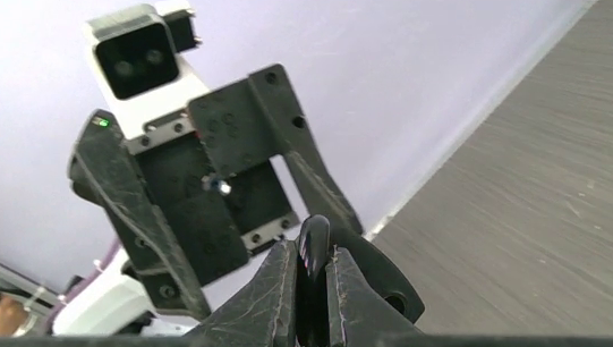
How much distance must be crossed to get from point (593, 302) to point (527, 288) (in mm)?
76

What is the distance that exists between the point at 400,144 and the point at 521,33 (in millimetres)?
301

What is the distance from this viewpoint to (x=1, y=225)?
0.68 metres

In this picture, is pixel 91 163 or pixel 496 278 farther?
pixel 496 278

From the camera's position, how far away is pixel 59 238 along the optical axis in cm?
71.2

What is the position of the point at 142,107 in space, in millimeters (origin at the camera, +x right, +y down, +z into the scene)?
(-95, -38, 289)

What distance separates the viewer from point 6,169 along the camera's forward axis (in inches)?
25.90

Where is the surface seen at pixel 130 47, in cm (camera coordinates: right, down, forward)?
(-9.3, -6.7, 26.7)

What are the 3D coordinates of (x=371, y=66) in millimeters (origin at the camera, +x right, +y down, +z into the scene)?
(106, -173, 801)

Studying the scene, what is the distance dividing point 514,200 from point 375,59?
0.31 m

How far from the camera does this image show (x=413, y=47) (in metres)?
0.82

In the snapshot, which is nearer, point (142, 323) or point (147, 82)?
point (147, 82)

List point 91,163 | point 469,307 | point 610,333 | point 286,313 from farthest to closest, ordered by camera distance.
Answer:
point 469,307 > point 610,333 > point 91,163 > point 286,313

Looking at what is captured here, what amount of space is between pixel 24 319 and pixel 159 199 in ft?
1.81

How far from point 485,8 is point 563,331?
56.4cm

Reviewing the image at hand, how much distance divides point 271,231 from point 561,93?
0.61 meters

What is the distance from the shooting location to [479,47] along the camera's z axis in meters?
0.86

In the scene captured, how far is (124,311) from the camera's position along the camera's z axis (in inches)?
18.20

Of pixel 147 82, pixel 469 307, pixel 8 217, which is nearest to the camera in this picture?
pixel 147 82

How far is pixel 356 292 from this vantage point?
0.339 feet

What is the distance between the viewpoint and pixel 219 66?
0.72 meters

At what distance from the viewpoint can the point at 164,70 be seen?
0.935 ft

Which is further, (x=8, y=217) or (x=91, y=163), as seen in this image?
(x=8, y=217)
